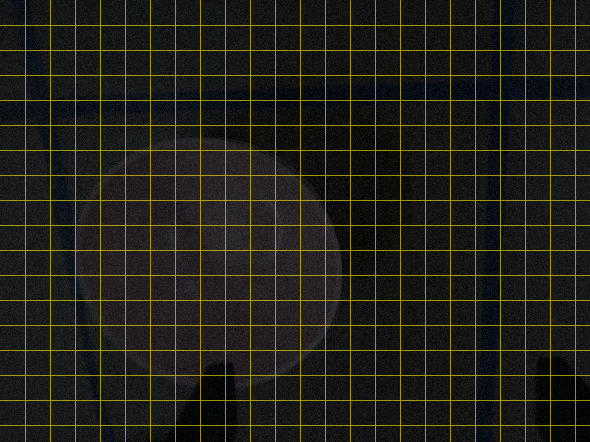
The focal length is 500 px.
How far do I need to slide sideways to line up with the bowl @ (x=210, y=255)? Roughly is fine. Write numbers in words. left by three inches
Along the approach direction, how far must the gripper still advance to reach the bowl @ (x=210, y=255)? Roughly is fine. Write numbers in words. four inches
